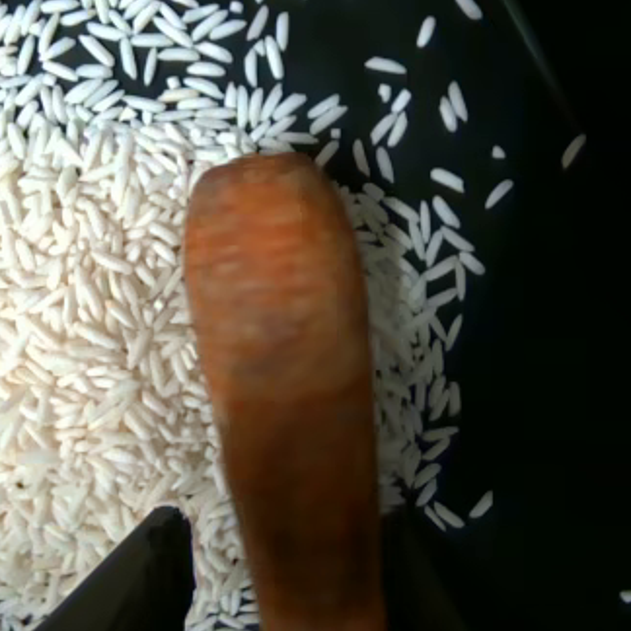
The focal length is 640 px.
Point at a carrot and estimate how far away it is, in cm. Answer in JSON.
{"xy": [271, 263], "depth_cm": 8.3}
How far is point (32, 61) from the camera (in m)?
0.107
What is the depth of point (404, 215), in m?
0.112
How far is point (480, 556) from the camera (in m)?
0.121
